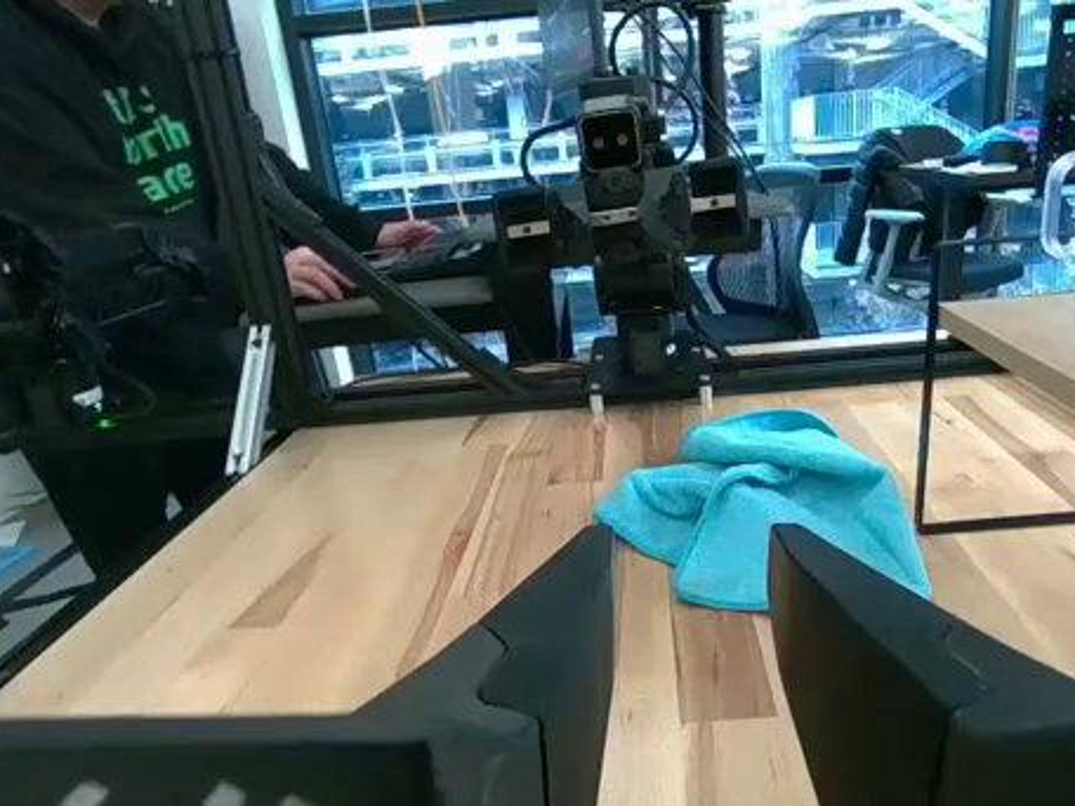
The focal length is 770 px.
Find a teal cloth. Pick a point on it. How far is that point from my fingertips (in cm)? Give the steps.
Where the fingertips would meet: pixel (701, 555), depth ≈ 10.9 cm
Teal cloth: pixel (772, 472), depth ≈ 51.7 cm
Forward = object depth - fingertip depth = 51.7 - 10.9 = 40.8 cm
Right of the fingertips ≈ 8.7 cm
Down from the fingertips ≈ 1.3 cm
Distance = √(forward² + right² + down²) = √(40.8² + 8.7² + 1.3²) = 41.7 cm
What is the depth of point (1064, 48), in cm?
204.1
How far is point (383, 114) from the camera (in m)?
3.586
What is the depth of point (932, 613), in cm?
7.6
